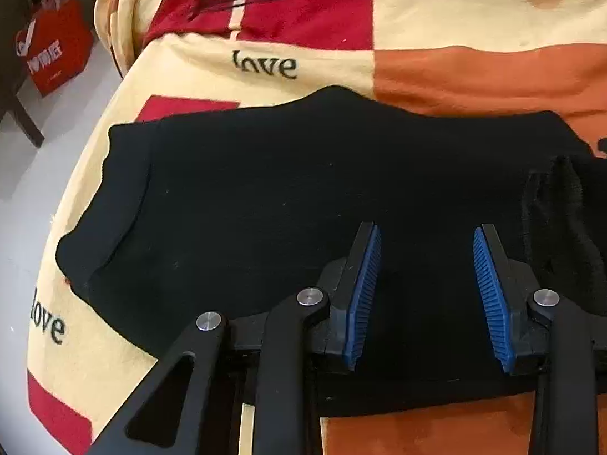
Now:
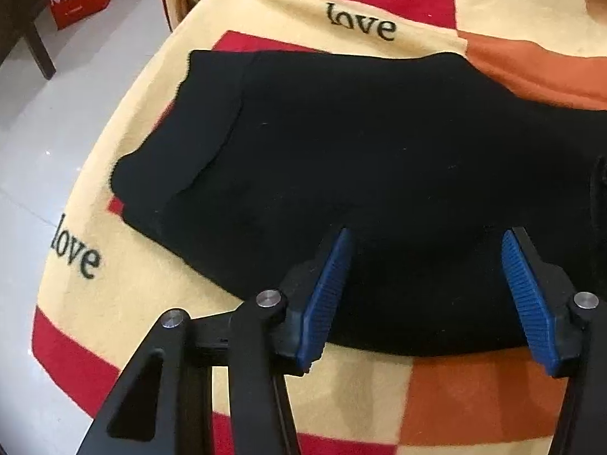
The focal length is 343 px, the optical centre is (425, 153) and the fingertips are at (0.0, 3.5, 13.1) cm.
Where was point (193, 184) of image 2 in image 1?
[113, 257]
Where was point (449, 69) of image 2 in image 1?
[331, 103]
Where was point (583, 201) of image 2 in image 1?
[515, 227]
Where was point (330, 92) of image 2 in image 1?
[217, 152]
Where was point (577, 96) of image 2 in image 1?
[521, 98]
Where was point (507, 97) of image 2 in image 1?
[405, 122]
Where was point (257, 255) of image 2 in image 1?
[163, 320]
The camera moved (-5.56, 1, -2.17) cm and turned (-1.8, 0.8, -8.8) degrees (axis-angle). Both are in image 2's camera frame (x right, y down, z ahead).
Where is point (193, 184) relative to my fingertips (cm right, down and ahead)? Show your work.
Same point in image 1: (113, 257)
Lens distortion: too large to triangulate
Depth by eye ≈ 13.0 cm
Right of the camera ≈ -10.6 cm
Down from the camera ≈ 1.4 cm
From the fingertips = (right, down, depth) - fingertips = (-10.6, 1.4, 13.0) - (0.0, 3.5, 13.1) = (-10.6, -2.1, -0.1) cm
Between the fingers? no
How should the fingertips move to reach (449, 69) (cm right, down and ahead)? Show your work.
Same point in image 1: (331, 103)
Lens distortion: small
Corrected for the turn = (331, 103) rotated by (1.8, -0.8, 8.8) degrees = (335, 77)
Shift in x = 335 - 449 = -114 px
Pixels from centre = 335 - 425 = -90 px
Depth = (focal length × move right - pixels from centre × move ahead) / shift = (343 × (-5.56) - (-90) × (-2.17)) / (-114) = (-1907.08 - 195.3) / (-114) = -2102.38 / (-114) = 18.4 cm
Right of the camera = (x - centre x) × depth / focal length = (449 - 425) × 18.4 / 343 = 1.3 cm
Down from the camera = (y - centre y) × depth / focal length = (69 - 153) × 18.4 / 343 = -4.5 cm
From the fingertips = (right, down, depth) - fingertips = (1.3, -4.5, 18.4) - (0.0, 3.5, 13.1) = (1.3, -8.0, 5.3) cm
Between the fingers? no
